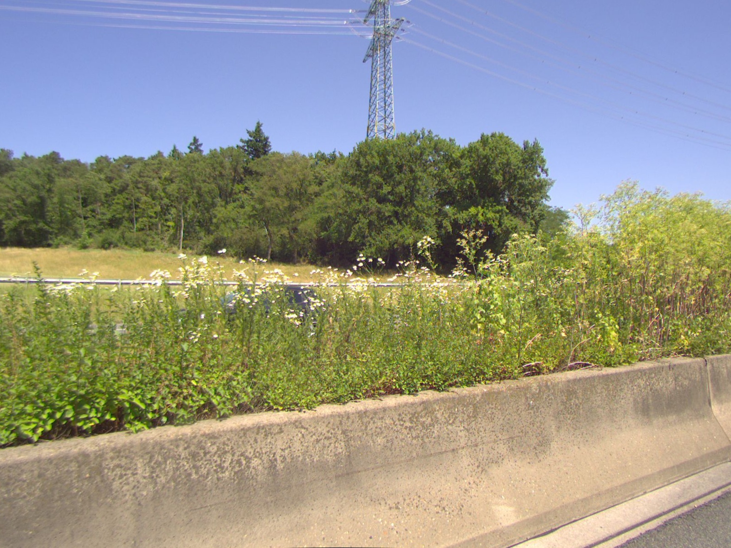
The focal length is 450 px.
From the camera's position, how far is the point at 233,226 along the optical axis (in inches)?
2956

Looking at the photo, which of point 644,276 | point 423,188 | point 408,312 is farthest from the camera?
point 423,188

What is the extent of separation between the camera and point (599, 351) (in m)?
3.90

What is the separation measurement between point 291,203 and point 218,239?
1819 centimetres

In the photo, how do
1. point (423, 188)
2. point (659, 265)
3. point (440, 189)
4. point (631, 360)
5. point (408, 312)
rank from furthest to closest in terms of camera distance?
point (440, 189) > point (423, 188) > point (659, 265) > point (631, 360) > point (408, 312)

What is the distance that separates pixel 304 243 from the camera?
76041 mm

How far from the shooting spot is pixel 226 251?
2933 inches

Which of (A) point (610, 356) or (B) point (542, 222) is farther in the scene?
(B) point (542, 222)

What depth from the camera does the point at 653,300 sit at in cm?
460

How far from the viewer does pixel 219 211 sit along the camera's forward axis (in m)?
73.4

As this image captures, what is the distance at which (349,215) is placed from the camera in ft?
193

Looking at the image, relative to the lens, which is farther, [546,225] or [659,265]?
[546,225]

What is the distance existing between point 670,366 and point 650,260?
3.59 feet

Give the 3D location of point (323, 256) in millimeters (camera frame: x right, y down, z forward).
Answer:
(-6601, -2578, 70042)

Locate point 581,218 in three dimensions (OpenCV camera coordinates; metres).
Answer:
(2.12, -0.53, 4.54)

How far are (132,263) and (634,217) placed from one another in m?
68.9

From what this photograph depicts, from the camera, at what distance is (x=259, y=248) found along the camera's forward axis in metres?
75.3

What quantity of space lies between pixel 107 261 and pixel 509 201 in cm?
5949

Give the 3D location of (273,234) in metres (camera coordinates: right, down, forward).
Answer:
(-13.37, -5.52, 64.69)

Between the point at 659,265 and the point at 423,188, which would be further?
the point at 423,188

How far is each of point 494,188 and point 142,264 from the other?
162ft

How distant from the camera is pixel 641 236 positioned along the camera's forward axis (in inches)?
169

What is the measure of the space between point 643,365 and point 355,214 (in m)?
56.2
